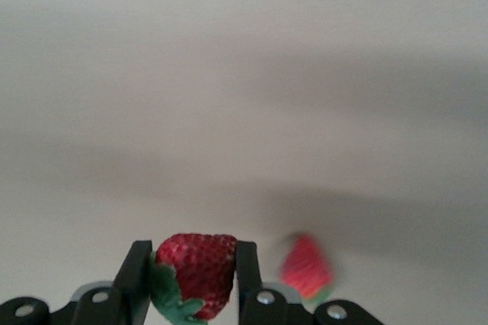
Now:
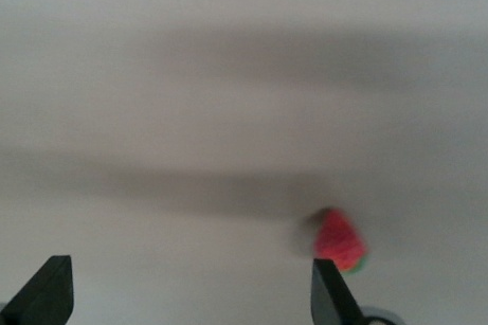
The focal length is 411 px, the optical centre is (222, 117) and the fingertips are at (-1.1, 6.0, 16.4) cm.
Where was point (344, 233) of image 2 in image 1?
[308, 260]
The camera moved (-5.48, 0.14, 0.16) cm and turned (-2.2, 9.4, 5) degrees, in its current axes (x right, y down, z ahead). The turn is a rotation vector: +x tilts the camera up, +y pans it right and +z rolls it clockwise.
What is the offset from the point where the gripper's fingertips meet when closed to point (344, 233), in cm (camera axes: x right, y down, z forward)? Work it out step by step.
Same point in image 1: (308, 260)
Lens distortion: small
Corrected for the turn = (308, 260) rotated by (2.2, -9.4, -5) degrees = (250, 235)
Disparity in x = 250 − 344 = -94 px
Pixels from centre = 250 − 222 = 28 px
Depth = (focal length × move right − pixels from centre × move ahead) ÷ disparity = (411 × (-5.48) − 28 × 0.16) ÷ (-94) = (-2252.28 − 4.48) ÷ (-94) = -2256.76 ÷ (-94) = 24.0 cm
Right of the camera = (x − centre x) × depth ÷ focal length = (344 − 222) × 24.0 ÷ 411 = 7.1 cm
Down from the camera = (y − centre y) × depth ÷ focal length = (233 − 117) × 24.0 ÷ 411 = 6.8 cm
Offset = (right, down, depth) − fingertips = (7.1, 6.8, 24.0) − (-1.1, 6.0, 16.4) = (8.2, 0.8, 7.6) cm
Between the fingers? no
